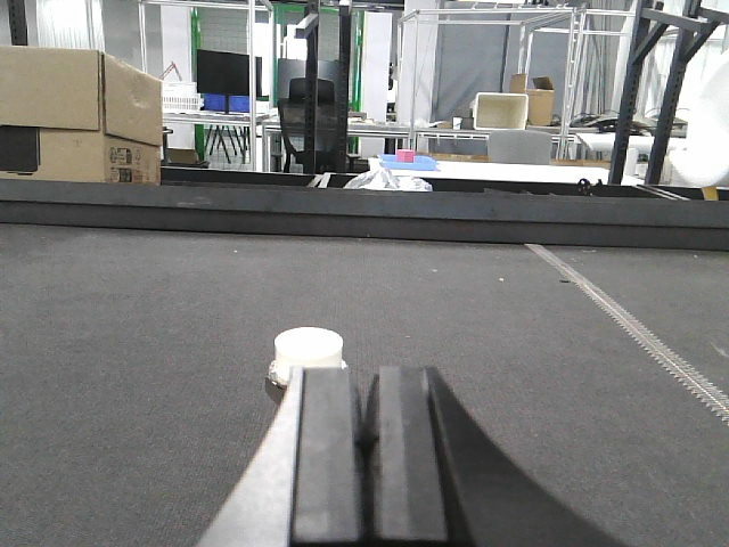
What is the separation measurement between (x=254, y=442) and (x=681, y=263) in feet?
2.594

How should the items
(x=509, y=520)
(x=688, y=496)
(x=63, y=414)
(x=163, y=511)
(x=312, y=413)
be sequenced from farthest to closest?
(x=63, y=414) → (x=688, y=496) → (x=163, y=511) → (x=312, y=413) → (x=509, y=520)

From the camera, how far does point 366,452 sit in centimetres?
8.7

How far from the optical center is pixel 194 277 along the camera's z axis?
28.60 inches

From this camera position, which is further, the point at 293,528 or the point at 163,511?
the point at 163,511

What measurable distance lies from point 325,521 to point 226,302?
1.948ft

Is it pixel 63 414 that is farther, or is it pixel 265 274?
pixel 265 274

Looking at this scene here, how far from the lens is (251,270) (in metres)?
0.765

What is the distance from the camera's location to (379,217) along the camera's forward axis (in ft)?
3.283

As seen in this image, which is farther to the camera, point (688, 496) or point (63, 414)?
point (63, 414)

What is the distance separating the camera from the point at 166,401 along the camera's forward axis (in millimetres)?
438

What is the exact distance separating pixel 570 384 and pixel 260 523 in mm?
477

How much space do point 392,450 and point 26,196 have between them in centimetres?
102.6

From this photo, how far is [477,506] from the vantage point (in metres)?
0.072

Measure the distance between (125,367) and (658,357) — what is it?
0.504m

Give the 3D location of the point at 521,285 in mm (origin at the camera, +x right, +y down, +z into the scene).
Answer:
(214, 41, 767)

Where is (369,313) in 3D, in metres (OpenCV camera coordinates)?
(0.007, 0.067, 0.637)

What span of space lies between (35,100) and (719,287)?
108.6cm

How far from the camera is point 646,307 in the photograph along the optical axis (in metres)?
0.709

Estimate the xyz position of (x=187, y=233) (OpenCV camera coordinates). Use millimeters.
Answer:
(-300, -38, 965)

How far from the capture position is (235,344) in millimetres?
540

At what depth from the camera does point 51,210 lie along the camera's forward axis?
0.953 metres

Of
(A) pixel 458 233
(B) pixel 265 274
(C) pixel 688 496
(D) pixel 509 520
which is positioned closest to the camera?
(D) pixel 509 520
